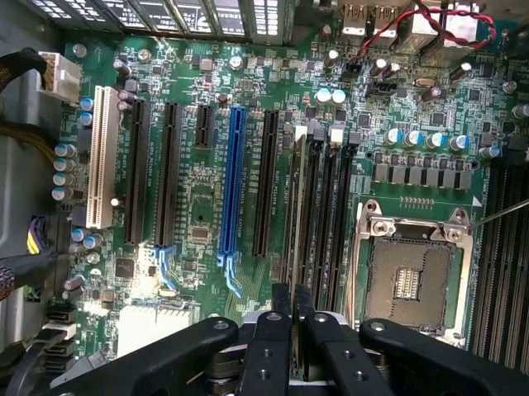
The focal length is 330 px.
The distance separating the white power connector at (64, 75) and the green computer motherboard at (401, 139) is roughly 202 millimeters.
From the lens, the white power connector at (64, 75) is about 183 millimeters away.
